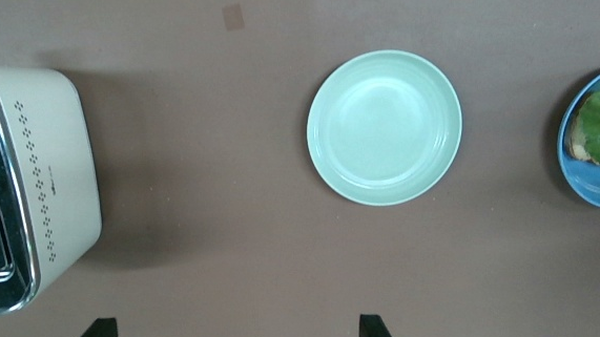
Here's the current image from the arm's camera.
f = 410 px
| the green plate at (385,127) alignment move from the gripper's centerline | 17 cm to the right, then 9 cm up |
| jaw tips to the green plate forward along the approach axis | 38 cm |
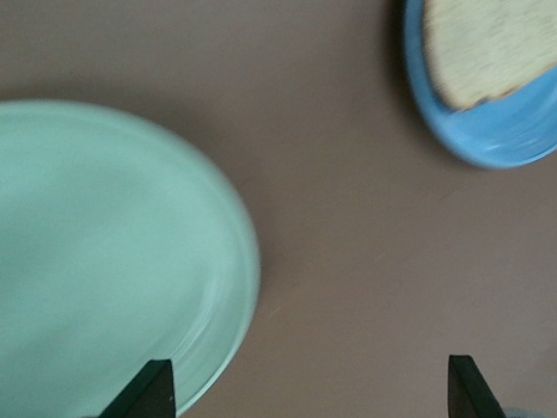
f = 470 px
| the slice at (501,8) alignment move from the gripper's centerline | 11 cm to the right, then 17 cm up |
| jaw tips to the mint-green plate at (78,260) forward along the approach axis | 9 cm |
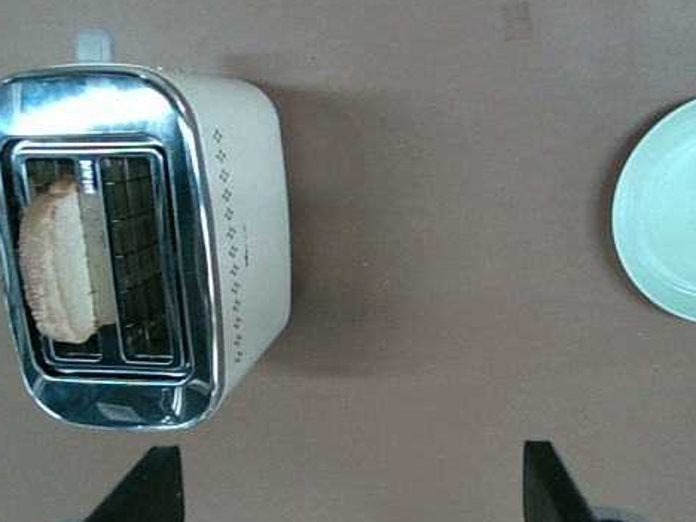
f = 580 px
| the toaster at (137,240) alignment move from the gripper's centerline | 16 cm to the left, then 4 cm up |
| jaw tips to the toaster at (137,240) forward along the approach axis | 23 cm |
